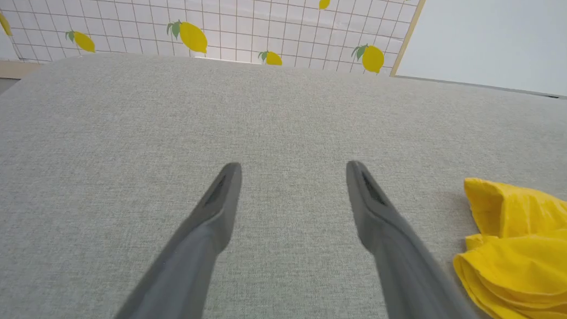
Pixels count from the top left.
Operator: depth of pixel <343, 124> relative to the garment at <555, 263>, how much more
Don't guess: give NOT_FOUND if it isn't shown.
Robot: 0.122 m
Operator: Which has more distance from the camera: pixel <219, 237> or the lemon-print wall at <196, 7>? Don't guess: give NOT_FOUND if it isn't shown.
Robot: the lemon-print wall at <196, 7>
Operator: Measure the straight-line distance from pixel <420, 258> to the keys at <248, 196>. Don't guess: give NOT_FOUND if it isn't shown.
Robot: NOT_FOUND
